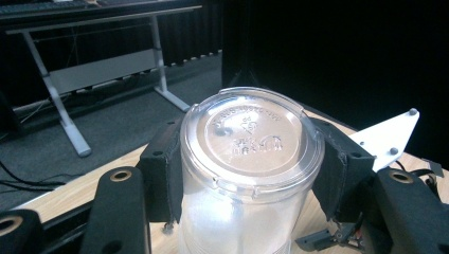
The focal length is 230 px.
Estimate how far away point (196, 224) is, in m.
0.10
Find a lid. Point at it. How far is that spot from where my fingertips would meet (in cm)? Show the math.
Where the fingertips would meet: at (244, 142), depth ≈ 11.4 cm
Lid: at (251, 141), depth ≈ 8.9 cm
Ahead = object depth - fingertip depth = 8.9 - 11.4 = -2.5 cm
Right of the fingertips ≈ 0.1 cm
Down from the fingertips ≈ -0.2 cm
Distance = sqrt(ahead^2 + right^2 + down^2) = sqrt((-2.5)^2 + 0.1^2 + (-0.2)^2) = 2.5 cm
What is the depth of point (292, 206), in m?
0.09
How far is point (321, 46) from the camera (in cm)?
112.7
